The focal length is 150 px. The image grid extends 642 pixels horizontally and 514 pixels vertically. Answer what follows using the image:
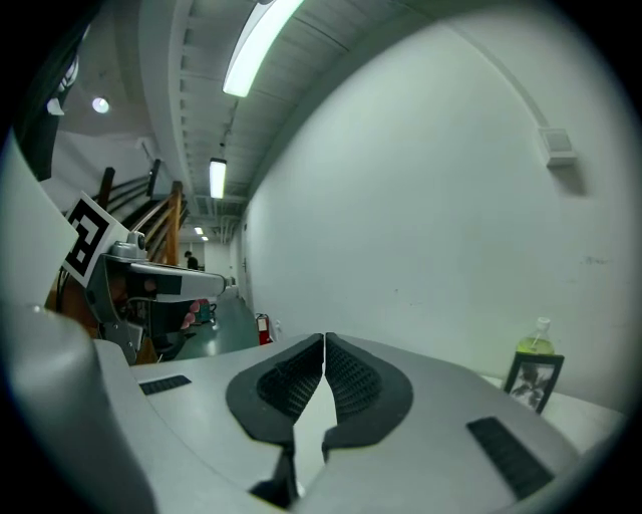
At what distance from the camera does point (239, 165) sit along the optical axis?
1960 mm

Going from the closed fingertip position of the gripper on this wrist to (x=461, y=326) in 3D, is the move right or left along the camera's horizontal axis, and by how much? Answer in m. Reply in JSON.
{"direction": "right", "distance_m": 0.391}

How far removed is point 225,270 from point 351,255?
213.11 inches

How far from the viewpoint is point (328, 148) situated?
2.586 ft

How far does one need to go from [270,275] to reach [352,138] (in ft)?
4.871

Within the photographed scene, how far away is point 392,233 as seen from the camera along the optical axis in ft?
1.685

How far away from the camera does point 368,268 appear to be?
1.977ft

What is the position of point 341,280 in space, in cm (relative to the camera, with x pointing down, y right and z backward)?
(10.4, 7.4, -73.0)

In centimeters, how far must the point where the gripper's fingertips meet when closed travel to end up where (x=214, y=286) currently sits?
12.8

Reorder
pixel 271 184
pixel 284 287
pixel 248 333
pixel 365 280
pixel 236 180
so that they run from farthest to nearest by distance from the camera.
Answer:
pixel 236 180, pixel 248 333, pixel 271 184, pixel 284 287, pixel 365 280

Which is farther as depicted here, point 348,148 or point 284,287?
point 284,287

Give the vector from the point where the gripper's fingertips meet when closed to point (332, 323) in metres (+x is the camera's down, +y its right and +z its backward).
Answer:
(0.295, 0.041, -0.676)

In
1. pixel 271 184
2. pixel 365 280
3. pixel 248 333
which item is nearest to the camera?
pixel 365 280

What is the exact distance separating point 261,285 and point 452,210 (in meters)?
2.134

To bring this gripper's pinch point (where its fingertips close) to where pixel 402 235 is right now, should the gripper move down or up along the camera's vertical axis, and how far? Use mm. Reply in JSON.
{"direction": "up", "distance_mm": 134}

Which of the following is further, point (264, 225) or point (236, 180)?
point (236, 180)

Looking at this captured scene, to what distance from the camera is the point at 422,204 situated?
422mm

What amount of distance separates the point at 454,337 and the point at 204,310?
10.682 ft

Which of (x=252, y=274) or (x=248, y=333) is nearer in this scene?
(x=248, y=333)

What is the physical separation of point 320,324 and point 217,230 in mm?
5029

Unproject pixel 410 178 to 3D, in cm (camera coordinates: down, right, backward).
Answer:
(-27.5, 28.7, -44.3)

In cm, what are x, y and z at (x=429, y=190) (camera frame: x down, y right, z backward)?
(-21.6, 32.4, -39.9)

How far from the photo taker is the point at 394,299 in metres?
0.509

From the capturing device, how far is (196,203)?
271.2 cm

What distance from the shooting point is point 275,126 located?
137.4 cm

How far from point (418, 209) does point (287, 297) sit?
1149mm

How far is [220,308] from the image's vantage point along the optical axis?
3054mm
